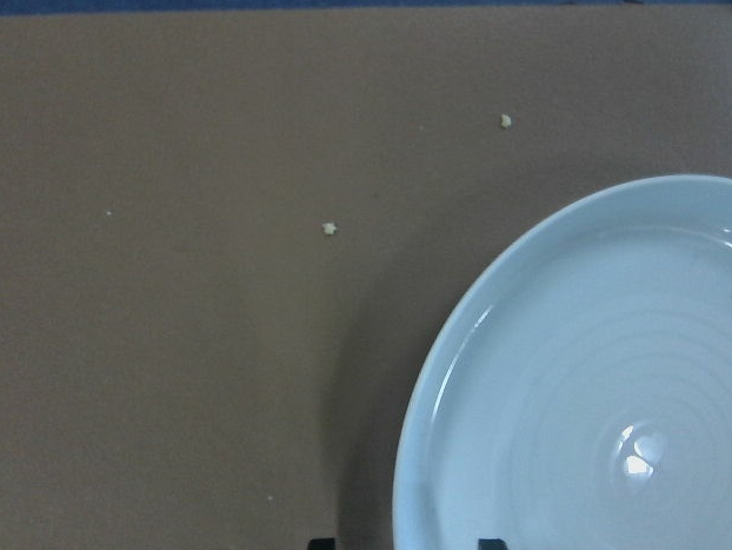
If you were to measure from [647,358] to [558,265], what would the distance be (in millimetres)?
43

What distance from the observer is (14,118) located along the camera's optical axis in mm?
147

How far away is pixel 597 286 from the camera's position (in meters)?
0.169

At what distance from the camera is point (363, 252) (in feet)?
0.539

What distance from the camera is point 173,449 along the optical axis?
155 millimetres

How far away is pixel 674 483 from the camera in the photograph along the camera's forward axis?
17.4 centimetres

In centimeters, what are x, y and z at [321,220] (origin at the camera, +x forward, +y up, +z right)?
(16.2, 1.6, -1.3)

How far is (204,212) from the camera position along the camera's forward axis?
15.6 cm

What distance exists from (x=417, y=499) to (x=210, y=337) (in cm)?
7.5

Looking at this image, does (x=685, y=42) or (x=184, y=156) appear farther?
(x=685, y=42)

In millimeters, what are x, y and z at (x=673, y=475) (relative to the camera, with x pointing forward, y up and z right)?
(174, -64, 99)

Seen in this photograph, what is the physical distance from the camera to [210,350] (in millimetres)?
156

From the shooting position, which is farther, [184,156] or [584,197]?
[584,197]

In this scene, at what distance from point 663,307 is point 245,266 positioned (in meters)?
0.131

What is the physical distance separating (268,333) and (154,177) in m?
0.054

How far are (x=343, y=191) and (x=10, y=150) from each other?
90mm

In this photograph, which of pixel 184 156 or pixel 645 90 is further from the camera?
pixel 645 90

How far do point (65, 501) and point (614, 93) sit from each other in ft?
0.678

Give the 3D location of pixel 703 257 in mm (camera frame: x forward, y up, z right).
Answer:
(174, 6, 108)

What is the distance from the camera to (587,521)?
6.64 inches

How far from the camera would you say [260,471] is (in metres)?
0.159
